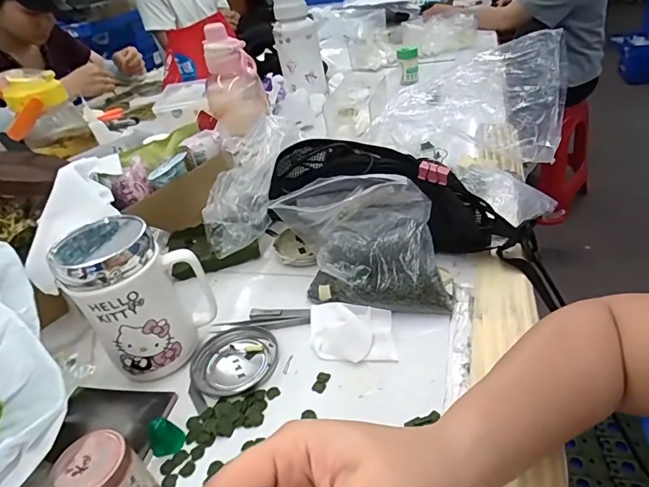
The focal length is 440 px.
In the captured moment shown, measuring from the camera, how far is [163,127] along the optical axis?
2.998ft

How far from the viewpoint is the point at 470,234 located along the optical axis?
46.8 cm

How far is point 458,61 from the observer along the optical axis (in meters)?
1.18

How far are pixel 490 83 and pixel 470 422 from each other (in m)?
0.51

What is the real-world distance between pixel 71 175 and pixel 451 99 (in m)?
0.49

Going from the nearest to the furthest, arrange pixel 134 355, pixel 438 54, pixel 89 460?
1. pixel 89 460
2. pixel 134 355
3. pixel 438 54

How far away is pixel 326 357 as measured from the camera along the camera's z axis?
40.4 cm

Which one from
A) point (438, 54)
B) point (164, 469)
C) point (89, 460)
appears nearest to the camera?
point (89, 460)

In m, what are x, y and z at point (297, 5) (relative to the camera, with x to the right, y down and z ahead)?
(-0.057, -0.527, 0.984)

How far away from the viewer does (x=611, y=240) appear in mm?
1596

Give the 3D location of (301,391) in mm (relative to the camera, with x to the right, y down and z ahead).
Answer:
(-19, 128, 383)

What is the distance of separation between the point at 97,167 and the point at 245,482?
47.1 centimetres

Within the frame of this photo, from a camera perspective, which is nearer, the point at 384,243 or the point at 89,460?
the point at 89,460

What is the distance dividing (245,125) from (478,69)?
435 mm

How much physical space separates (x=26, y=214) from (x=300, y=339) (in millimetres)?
348

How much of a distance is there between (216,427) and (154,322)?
0.10 metres

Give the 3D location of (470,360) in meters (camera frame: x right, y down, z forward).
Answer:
(0.128, 0.102, 0.374)

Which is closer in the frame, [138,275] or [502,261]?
[138,275]

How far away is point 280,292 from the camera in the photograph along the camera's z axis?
19.36 inches

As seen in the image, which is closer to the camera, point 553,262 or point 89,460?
point 89,460

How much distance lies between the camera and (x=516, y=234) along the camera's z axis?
456 millimetres

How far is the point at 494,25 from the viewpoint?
145.7 centimetres

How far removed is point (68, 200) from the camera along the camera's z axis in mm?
502
